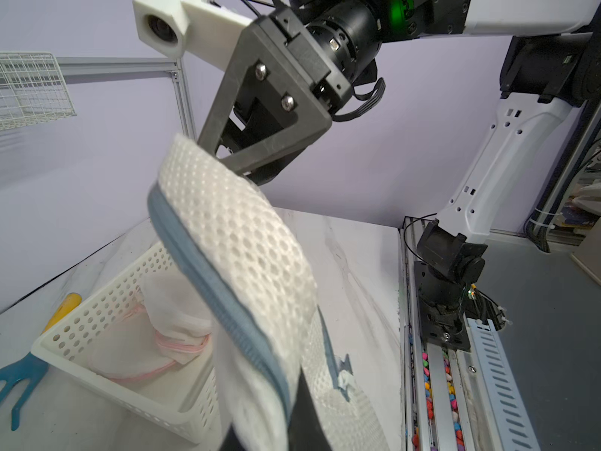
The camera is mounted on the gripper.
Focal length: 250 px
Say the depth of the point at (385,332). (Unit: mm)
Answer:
The point at (385,332) lies at roughly 457 millimetres from the camera.
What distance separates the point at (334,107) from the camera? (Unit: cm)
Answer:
The point at (334,107) is at a depth of 15.8 centimetres.
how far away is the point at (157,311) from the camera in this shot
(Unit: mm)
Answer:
The distance from the camera to the point at (157,311) is 357 millimetres.
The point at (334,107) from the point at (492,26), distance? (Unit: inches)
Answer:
Between the point at (334,107) and the point at (492,26), the distance is 7.9 inches.
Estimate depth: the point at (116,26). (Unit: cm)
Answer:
Seen from the camera, the point at (116,26) lies at a depth of 55.4 centimetres.
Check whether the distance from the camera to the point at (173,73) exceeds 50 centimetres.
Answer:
Yes.
